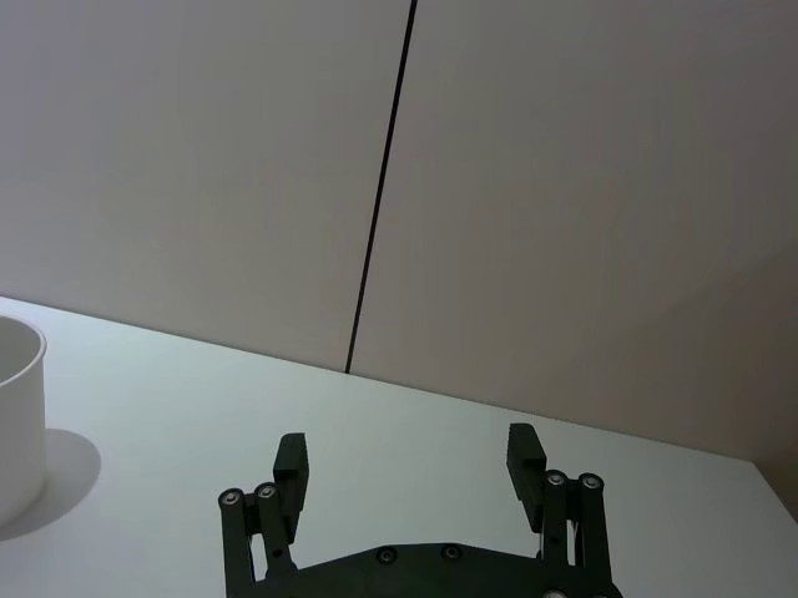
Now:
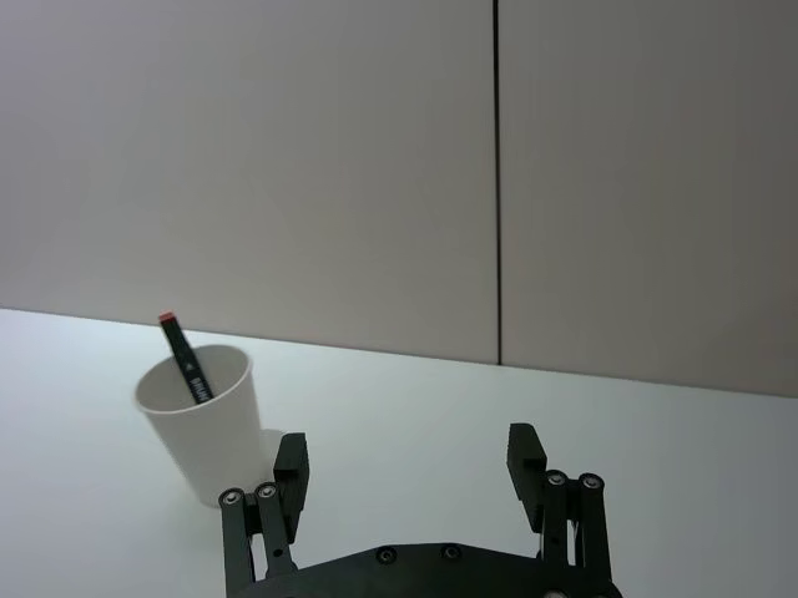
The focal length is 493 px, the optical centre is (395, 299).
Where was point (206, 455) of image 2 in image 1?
out of view
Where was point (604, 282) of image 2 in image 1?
[466, 303]
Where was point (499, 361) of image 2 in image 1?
[347, 369]
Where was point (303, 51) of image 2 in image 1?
out of view
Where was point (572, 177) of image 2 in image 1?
[457, 193]
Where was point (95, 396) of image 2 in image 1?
out of view
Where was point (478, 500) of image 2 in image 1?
[315, 524]
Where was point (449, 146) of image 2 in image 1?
[337, 130]
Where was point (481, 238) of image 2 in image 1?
[353, 237]
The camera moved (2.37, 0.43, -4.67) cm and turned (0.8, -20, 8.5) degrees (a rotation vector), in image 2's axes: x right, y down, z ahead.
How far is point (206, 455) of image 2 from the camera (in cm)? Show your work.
In image 1: out of view, so can't triangulate
Depth by eye ≈ 36.9 cm
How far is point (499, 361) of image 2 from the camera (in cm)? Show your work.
In image 1: (347, 369)
Lens distortion: small
Corrected for the turn = (347, 369) rotated by (-0.8, 20, -8.5) degrees = (533, 372)
Disparity in x = 533 - 499 = 34 px
Pixels from centre = 533 - 395 = 138 px
Depth = (focal length × move right - pixels from centre × move ahead) / disparity = (493 × 2.37 - 138 × (-4.67)) / 34 = (1168.41 - (-644.46)) / 34 = 1812.87 / 34 = 53.3 cm
